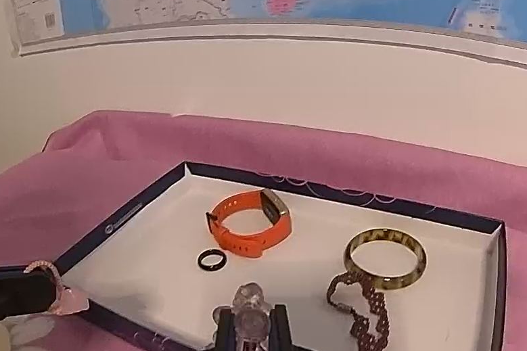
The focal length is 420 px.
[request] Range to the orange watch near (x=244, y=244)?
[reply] The distance from the camera to the orange watch near (x=244, y=244) is 31.5 centimeters.
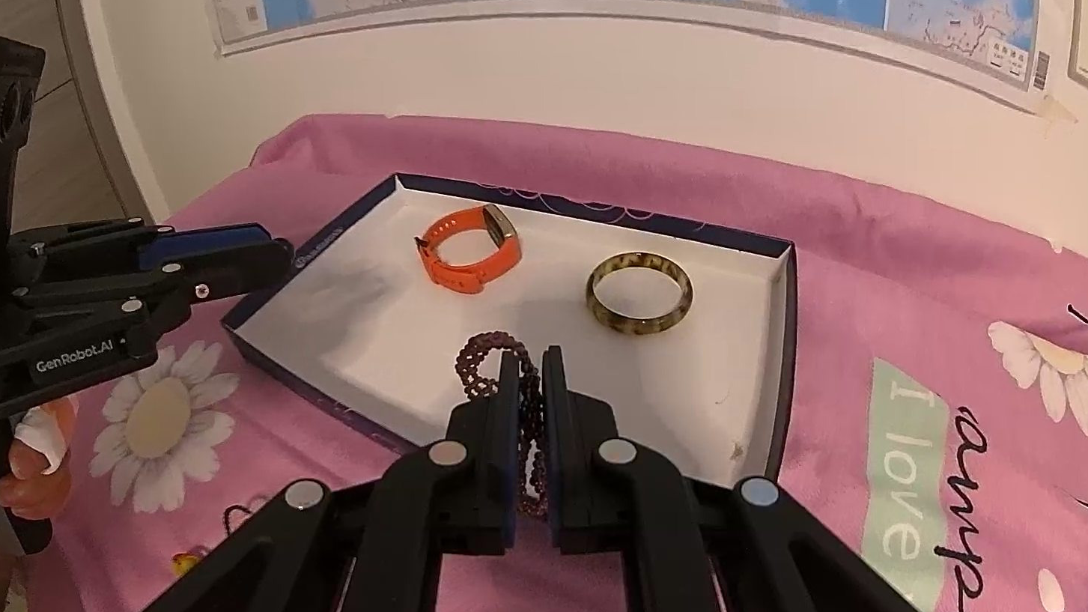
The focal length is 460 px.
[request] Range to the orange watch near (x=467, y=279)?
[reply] The distance from the camera to the orange watch near (x=467, y=279) is 27.3 centimeters.
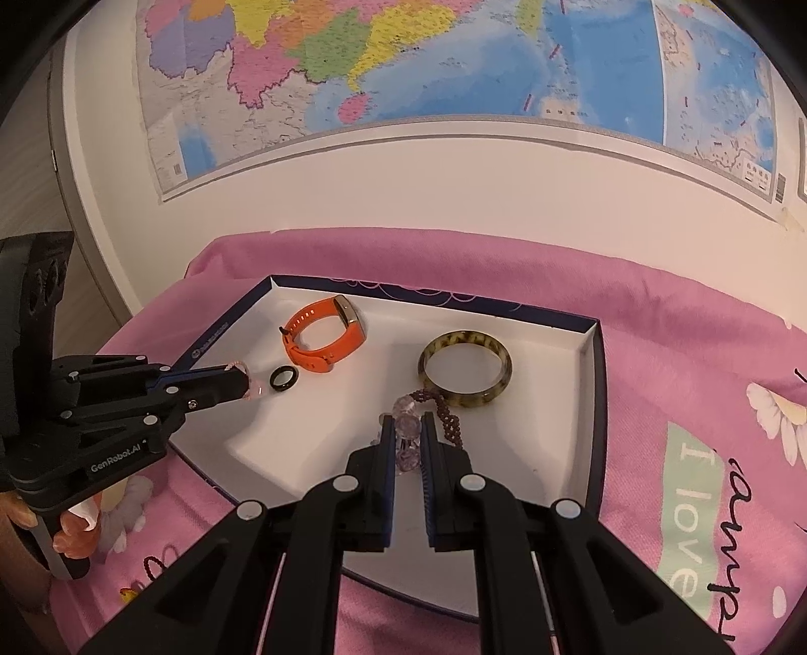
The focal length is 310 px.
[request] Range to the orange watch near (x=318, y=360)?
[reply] The distance from the camera to the orange watch near (x=318, y=360) is 21.4 centimeters.
